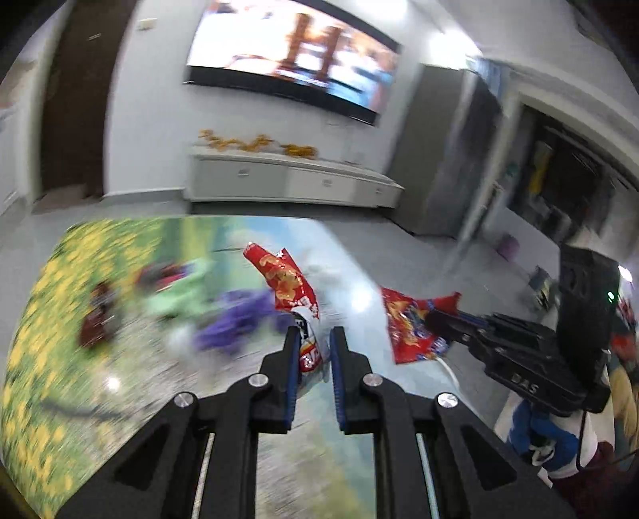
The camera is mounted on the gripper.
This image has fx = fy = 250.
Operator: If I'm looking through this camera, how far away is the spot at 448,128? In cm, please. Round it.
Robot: 163
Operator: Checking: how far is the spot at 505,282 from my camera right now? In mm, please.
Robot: 2085
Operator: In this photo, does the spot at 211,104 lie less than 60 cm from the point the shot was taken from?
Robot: no
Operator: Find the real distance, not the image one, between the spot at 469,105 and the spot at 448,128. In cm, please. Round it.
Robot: 33
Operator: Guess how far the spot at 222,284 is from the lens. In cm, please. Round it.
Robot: 32
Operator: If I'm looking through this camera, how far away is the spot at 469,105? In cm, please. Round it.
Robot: 146
